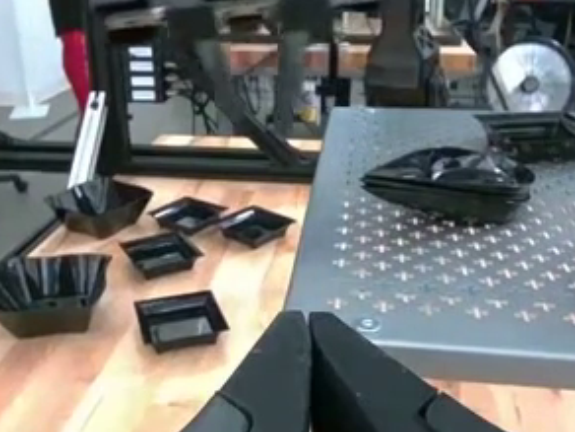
- Does the small square black dish at (180,318) measure less than 3 inches in width? Write 1 for yes and 0 for no.
- 1
- With the small square black dish at (180,318) as the reference, is the small black square plate at (190,214) down or up on screen?
- Up.
- To land on the small square black dish at (180,318), should the black square mini plate at (164,253) move up or down on screen?
- Down.
- For horizontal centring in the photo, must the small black square plate at (190,214) travel left or right?
- Right.
